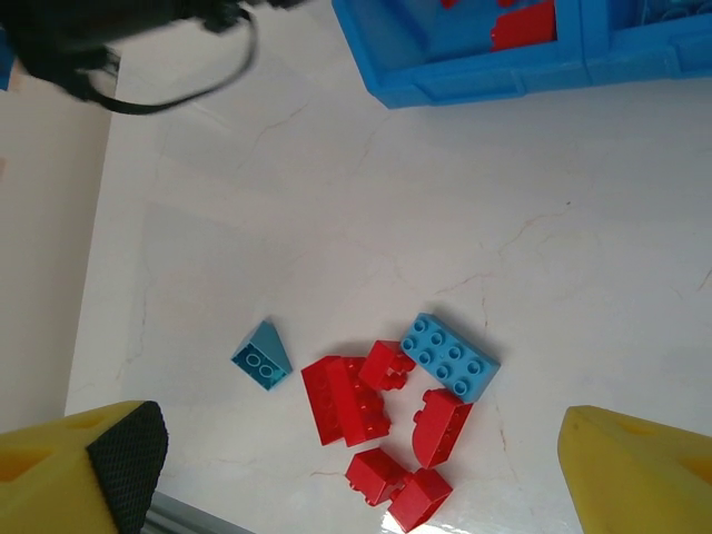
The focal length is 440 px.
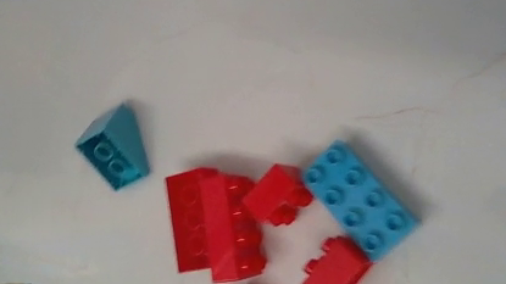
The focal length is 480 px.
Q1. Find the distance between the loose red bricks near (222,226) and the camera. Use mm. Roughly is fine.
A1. approximately 287 millimetres

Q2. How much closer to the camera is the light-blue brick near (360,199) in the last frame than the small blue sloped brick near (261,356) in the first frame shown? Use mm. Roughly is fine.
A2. 143 millimetres

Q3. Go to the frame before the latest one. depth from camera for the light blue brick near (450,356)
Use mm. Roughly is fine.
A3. approximately 293 millimetres

